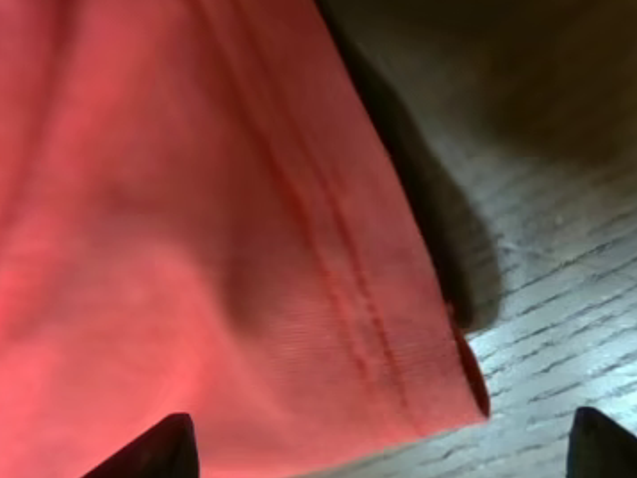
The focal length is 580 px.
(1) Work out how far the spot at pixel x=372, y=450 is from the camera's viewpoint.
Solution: 140 mm
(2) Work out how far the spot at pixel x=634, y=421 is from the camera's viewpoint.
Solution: 117 mm
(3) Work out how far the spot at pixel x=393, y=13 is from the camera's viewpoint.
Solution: 99 mm
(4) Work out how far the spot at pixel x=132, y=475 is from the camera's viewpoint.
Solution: 75 mm
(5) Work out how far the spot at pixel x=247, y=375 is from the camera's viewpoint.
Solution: 137 mm
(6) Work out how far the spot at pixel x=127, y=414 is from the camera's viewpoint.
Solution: 156 mm
